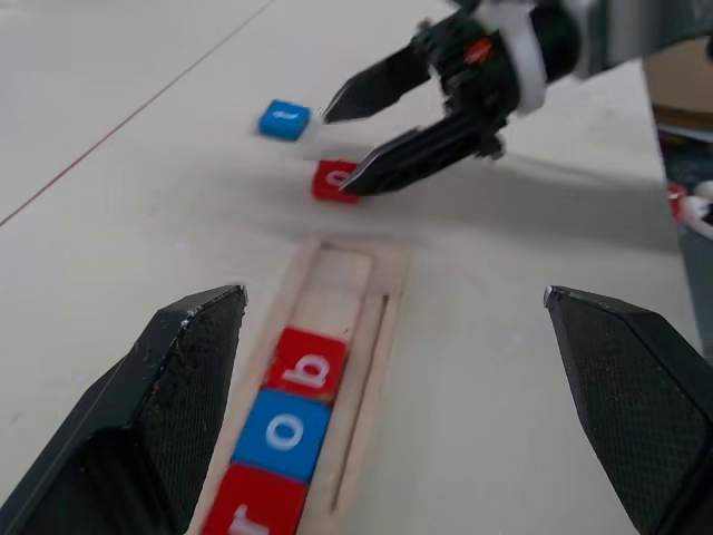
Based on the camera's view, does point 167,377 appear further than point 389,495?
No

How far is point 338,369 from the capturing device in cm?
19.6

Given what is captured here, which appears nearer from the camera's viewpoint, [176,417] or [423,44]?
[176,417]

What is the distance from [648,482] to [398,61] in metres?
0.264

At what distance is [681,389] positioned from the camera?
0.061 meters

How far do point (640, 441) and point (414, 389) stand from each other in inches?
5.40

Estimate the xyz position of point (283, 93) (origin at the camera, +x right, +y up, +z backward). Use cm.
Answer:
(-5.8, 14.1, -35.0)

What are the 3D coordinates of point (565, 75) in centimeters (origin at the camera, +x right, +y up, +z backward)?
(11.4, 10.6, -23.7)

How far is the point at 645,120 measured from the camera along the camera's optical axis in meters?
0.381

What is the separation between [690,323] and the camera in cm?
24.0

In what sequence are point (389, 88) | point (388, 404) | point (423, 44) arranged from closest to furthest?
point (388, 404), point (423, 44), point (389, 88)

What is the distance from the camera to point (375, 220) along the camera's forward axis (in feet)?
0.884

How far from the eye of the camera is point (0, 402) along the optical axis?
181 millimetres

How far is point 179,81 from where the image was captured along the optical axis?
0.348 m

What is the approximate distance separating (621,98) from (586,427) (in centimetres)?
41.9

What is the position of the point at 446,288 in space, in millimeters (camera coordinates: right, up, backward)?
(49, -10, -242)

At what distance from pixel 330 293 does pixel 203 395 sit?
154 mm

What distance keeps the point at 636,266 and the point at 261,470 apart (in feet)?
0.797

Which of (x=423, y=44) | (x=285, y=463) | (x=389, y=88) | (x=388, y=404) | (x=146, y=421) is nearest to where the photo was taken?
(x=146, y=421)

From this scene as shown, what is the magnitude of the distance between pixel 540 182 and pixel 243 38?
0.296 m

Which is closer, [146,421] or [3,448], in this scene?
[146,421]

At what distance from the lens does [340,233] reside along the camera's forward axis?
0.260 meters

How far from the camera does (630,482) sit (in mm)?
72
